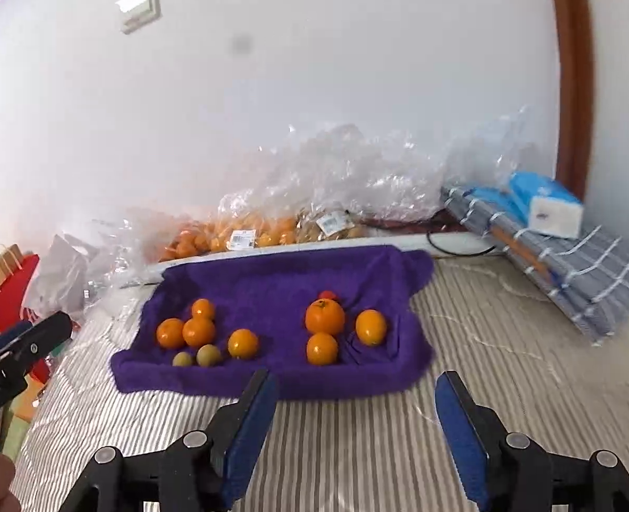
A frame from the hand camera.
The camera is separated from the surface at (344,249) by 438 mm.
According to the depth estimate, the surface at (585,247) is 352 mm from the camera.
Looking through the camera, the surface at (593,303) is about 247 mm away.
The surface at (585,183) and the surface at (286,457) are 698 mm apart.
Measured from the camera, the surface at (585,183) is 470 mm away.
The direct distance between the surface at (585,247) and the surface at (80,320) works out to 986 mm.
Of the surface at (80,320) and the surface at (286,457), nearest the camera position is the surface at (286,457).
